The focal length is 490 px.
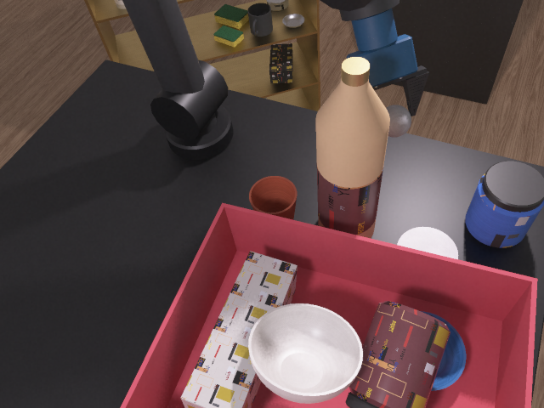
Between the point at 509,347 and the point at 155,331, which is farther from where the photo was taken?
the point at 155,331

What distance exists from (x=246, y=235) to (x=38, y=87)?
7.420 ft

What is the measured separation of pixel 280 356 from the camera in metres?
0.572

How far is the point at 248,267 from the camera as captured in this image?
640 mm

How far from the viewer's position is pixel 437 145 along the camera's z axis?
849 millimetres

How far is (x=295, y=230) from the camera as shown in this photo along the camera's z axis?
25.55 inches

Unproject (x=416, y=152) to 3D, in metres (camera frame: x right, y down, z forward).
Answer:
(0.251, -0.089, 0.844)

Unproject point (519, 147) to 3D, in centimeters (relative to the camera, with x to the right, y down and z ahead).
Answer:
(102.1, -23.3, 200.1)

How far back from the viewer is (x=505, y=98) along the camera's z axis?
2.173 metres

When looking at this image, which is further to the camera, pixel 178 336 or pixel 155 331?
pixel 155 331

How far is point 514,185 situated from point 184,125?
1.689 feet

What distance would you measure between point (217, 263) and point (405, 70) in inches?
14.25

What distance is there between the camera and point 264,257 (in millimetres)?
649

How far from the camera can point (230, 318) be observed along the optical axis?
0.593 meters

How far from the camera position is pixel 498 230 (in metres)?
0.684

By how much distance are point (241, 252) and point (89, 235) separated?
261mm

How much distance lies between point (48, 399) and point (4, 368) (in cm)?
8.9

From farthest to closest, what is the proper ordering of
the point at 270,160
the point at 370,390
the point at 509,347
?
the point at 270,160, the point at 509,347, the point at 370,390

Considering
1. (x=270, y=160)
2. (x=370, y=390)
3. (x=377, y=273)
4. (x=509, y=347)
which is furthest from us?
(x=270, y=160)

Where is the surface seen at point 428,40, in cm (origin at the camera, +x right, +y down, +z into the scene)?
(65.7, -68.6, 203.4)

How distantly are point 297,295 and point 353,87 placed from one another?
0.319m

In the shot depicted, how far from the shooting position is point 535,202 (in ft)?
2.094
